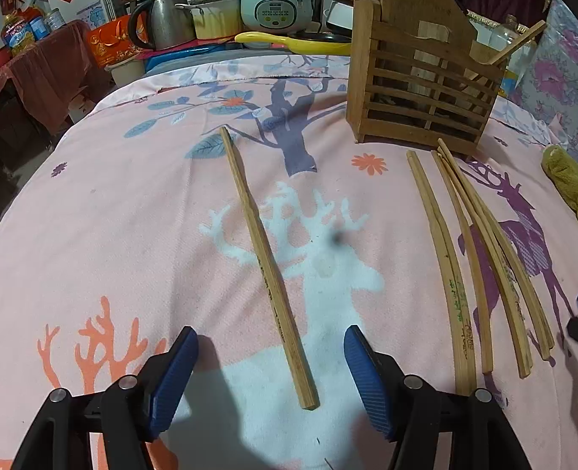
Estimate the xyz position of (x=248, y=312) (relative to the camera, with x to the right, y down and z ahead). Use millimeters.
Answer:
(-20, 38, 124)

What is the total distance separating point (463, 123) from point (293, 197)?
7.97 inches

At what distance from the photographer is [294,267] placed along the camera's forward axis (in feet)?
0.464

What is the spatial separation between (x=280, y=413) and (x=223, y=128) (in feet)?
0.748

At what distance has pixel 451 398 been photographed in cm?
6.3

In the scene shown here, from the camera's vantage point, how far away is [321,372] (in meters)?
0.108

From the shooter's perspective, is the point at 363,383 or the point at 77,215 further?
the point at 77,215

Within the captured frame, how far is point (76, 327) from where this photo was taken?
109 mm

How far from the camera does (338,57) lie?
403 millimetres

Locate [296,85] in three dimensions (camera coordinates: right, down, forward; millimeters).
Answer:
(13, -201, 310)

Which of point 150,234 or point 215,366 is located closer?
point 215,366

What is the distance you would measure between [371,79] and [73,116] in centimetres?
189.0

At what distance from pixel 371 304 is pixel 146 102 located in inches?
15.23

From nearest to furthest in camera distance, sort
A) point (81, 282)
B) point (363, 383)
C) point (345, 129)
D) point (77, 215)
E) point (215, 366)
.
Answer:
point (363, 383), point (215, 366), point (81, 282), point (77, 215), point (345, 129)

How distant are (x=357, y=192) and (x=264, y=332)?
11.7 centimetres

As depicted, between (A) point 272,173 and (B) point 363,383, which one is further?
(A) point 272,173

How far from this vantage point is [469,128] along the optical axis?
20.7 centimetres

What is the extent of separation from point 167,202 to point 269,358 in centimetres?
12.6

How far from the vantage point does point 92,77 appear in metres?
1.216

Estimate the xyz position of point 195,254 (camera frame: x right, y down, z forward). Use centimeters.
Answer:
(-5.4, 1.1, 14.4)

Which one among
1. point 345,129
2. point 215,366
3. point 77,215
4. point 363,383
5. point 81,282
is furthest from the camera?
point 345,129

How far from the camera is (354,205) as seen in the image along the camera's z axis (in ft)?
0.567

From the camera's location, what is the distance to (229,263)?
5.57 inches
